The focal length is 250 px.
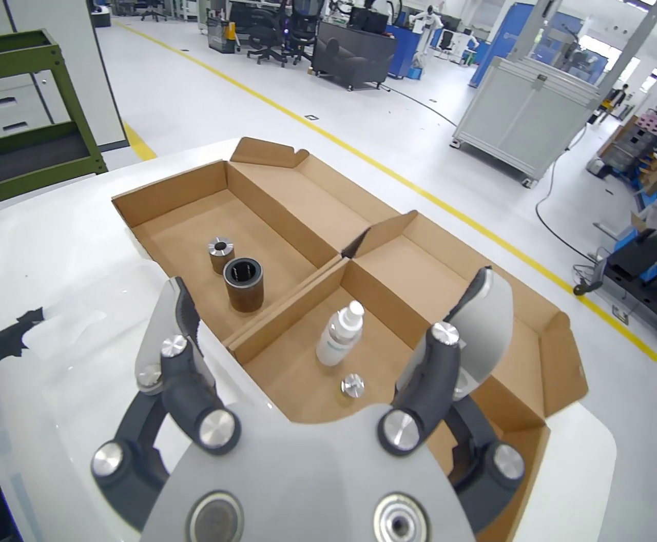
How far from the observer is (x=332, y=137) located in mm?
2085

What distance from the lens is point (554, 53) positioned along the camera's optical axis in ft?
5.612

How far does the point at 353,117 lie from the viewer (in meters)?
2.448

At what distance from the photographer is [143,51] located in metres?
2.887

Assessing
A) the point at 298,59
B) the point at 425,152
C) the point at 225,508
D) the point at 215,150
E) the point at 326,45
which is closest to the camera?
the point at 225,508

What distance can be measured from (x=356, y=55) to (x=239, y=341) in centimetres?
354.3

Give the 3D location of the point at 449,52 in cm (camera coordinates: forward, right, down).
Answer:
(518.1, 290.3, -470.0)

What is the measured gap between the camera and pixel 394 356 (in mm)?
357

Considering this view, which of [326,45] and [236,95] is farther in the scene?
[326,45]

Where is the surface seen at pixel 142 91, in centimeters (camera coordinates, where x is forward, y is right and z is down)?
(216.3, -164.6, -157.5)

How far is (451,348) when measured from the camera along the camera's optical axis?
0.259ft

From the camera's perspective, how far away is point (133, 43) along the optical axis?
3077mm

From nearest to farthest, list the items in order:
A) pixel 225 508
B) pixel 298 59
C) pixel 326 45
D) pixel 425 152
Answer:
pixel 225 508 → pixel 425 152 → pixel 326 45 → pixel 298 59

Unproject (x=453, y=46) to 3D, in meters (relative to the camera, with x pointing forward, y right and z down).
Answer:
(5.067, 2.959, -4.748)

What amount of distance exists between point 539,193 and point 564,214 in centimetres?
27.9

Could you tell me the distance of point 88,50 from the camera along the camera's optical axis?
3.897ft

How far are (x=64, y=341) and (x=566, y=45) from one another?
10.120 ft

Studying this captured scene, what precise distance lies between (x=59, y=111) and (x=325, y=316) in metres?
1.989

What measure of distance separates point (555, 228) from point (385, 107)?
7.041 feet

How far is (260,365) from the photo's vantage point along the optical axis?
32.3 centimetres

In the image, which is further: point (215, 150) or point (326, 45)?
point (326, 45)

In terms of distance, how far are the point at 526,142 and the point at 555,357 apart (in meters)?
2.390

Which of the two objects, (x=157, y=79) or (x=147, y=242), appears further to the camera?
(x=157, y=79)
